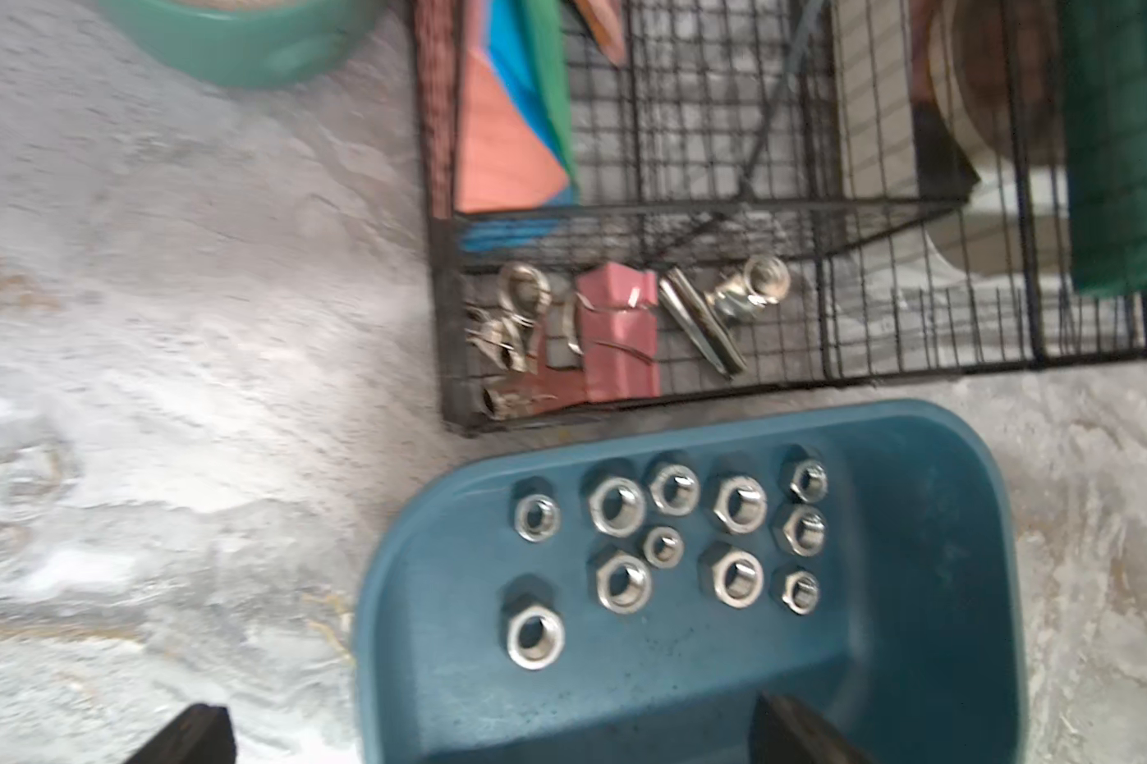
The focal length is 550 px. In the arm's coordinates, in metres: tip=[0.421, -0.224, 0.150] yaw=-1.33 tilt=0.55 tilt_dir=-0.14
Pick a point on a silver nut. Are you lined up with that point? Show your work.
Silver nut: pixel (744, 501)
Going straight down, the gripper lands at: (420, 551)
Gap right in the picture ≈ 0.145 m
Gap up in the picture ≈ 0.015 m
Picture right, in the arm's axes = (cos(yaw), sin(yaw)) = (cos(-1.33), sin(-1.33)) = (0.238, -0.971)
Picture up, in the arm's axes = (-sin(yaw), cos(yaw)) = (0.971, 0.238)
Move = gap right × picture right + gap up × picture up = 0.145 × (0.238, -0.971) + 0.015 × (0.971, 0.238) = (0.049, -0.137) m
New position = tip + move = (0.421, -0.224) + (0.049, -0.137) = (0.470, -0.361) m
Length of the move = √(0.049² + (-0.137)²) = 0.145 m
Lined up (within 0.02 m)? 0.145 ≥ 0.02, so no
